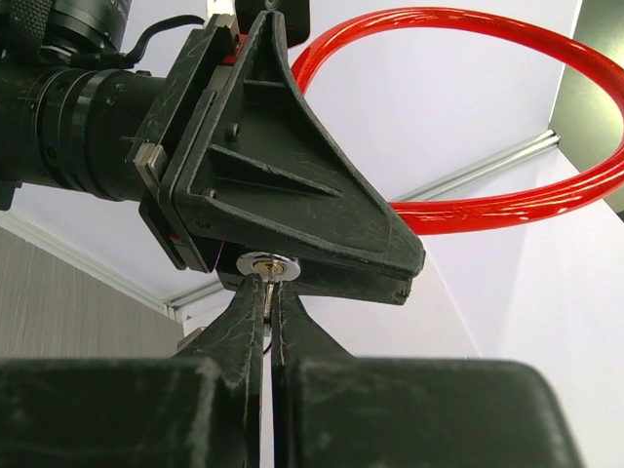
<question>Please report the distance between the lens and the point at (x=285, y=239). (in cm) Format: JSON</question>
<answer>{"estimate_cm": 13.6}</answer>
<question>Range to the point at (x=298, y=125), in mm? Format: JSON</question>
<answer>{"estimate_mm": 159}</answer>
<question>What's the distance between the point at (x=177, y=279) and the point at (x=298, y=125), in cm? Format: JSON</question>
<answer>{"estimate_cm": 88.9}</answer>
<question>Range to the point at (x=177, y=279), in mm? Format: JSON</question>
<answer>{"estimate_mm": 977}</answer>
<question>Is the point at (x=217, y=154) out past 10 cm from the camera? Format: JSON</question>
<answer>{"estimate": true}</answer>
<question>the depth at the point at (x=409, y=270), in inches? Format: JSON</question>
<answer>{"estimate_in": 5.4}</answer>
